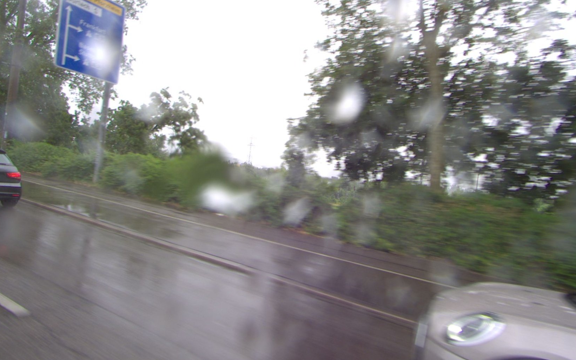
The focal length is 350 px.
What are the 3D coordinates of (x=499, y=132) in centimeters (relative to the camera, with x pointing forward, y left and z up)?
(969, -581, 125)

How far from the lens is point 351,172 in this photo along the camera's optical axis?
13.4 m

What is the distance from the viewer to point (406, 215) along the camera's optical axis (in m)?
8.91

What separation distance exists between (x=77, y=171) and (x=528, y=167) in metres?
17.9

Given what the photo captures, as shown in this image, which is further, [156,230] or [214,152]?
[214,152]

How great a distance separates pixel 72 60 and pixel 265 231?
10.9 meters

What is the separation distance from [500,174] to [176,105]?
20.4 metres

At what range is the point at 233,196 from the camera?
38.7 feet

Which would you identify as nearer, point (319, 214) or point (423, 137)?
point (319, 214)

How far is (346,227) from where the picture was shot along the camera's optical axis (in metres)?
9.33

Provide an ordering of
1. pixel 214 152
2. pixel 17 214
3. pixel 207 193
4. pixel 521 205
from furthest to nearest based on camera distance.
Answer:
pixel 214 152, pixel 207 193, pixel 521 205, pixel 17 214

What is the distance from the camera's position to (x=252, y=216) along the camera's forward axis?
10.7 meters

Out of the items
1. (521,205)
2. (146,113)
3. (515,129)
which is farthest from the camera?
(146,113)

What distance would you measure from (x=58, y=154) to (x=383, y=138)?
17489mm

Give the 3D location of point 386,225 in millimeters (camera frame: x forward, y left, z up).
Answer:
(9038, -2536, -1123)

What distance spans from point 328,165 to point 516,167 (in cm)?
677

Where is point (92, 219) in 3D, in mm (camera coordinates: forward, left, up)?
(7947, 4551, -895)

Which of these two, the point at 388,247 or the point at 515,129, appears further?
the point at 515,129

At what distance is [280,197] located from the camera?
1057 cm

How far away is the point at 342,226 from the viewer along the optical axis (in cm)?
939

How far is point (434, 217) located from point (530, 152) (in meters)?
3.23

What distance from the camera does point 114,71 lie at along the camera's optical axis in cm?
1517

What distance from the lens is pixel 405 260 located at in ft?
26.1
